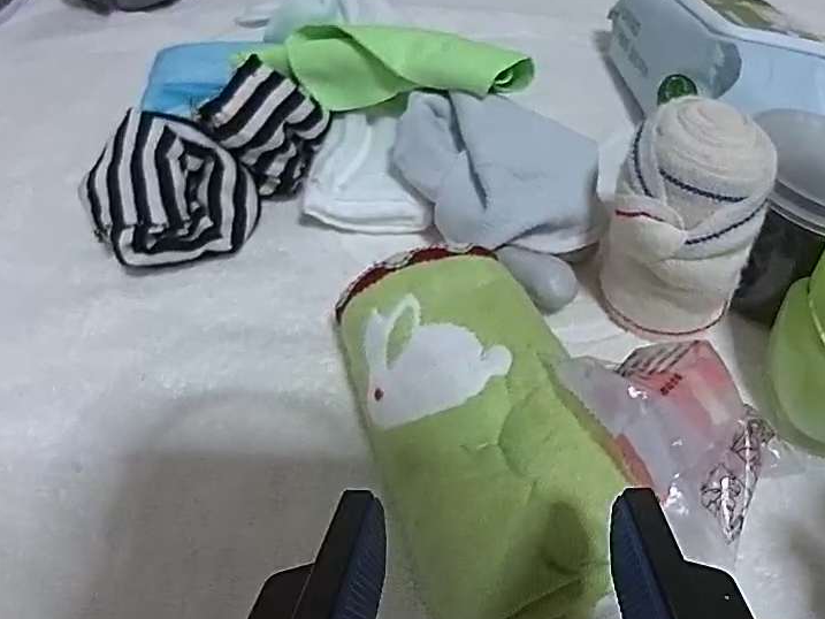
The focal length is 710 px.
For the rolled cream sock @ column 685, row 211, the width is 1.8 inches.
The distance between the lens and the grey sock @ column 495, row 177 is 8.8 inches.
Ranking the white rabbit and the striped sock @ column 174, row 186 by depth, the farther comes out as the striped sock.
Of the pair the green cloth and the rolled cream sock @ column 685, row 211, the one farther out is the green cloth.
